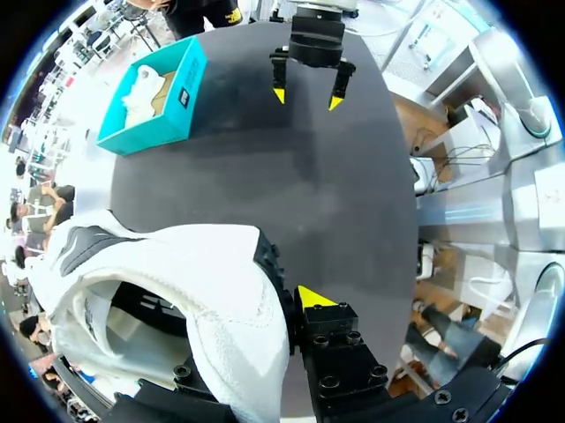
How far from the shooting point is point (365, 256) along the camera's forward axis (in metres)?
0.43

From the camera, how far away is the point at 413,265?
1.393ft

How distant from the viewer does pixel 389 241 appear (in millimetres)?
431

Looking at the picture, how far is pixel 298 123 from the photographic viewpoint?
1.491 ft

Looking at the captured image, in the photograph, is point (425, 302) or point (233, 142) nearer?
point (233, 142)

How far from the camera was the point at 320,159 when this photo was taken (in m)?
0.45

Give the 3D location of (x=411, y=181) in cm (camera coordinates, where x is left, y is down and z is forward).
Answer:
(-37.9, -9.8, 44.1)

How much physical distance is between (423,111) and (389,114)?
1500 mm

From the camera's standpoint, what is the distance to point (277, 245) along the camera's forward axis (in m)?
0.43

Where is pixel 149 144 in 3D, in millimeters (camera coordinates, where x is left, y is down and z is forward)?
(395, -215, 428)

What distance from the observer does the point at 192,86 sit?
1.374 ft

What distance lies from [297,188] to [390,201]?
0.25 m

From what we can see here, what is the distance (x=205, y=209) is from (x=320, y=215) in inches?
11.19

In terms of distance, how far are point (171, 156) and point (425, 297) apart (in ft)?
5.82

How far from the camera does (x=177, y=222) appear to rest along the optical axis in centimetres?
43.8

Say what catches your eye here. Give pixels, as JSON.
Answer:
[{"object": "white shoe", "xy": [177, 282]}]

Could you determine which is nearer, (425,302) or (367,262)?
(367,262)

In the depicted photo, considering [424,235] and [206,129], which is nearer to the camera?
[206,129]
